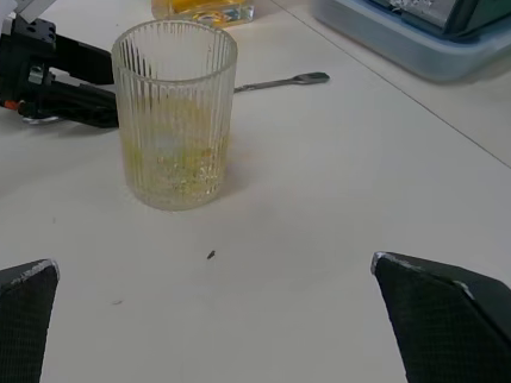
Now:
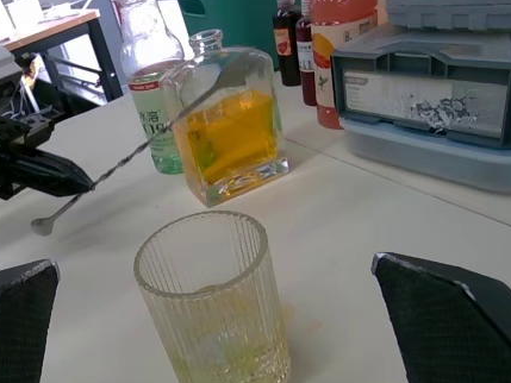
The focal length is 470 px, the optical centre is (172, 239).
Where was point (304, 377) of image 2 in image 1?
[232, 190]
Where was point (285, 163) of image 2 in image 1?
[250, 11]
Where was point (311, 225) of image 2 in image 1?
[262, 73]
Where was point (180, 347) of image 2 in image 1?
[139, 137]
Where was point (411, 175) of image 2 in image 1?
[359, 48]
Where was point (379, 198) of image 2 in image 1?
[327, 62]
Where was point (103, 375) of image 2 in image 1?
[54, 162]
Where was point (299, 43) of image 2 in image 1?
out of view
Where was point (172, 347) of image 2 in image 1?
[130, 137]
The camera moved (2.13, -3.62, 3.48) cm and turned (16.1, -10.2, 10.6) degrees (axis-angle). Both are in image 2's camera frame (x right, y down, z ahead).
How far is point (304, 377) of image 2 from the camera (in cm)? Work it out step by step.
In image 1: (232, 190)
Lens distortion: small
Corrected for the turn = (232, 190) rotated by (-16.1, 10.2, -10.6) degrees = (323, 305)
Parallax in y = 305 - 377 = -72 px
Pixels from centre = 305 - 239 = 66 px
Depth = (focal length × move down - pixels from centre × move ahead) / parallax = (470 × (-3.62) - 66 × 3.48) / (-72) = (-1701.4 - 229.68) / (-72) = -1931.08 / (-72) = 26.8 cm
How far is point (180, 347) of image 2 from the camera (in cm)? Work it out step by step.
In image 1: (139, 137)
Lens distortion: small
Corrected for the turn = (139, 137) rotated by (-16.1, 10.2, -10.6) degrees = (217, 270)
Parallax in y = 270 - 347 = -77 px
Pixels from centre = 270 - 239 = 31 px
Depth = (focal length × move down - pixels from centre × move ahead) / parallax = (470 × (-3.62) - 31 × 3.48) / (-77) = (-1701.4 - 107.88) / (-77) = -1809.28 / (-77) = 23.5 cm
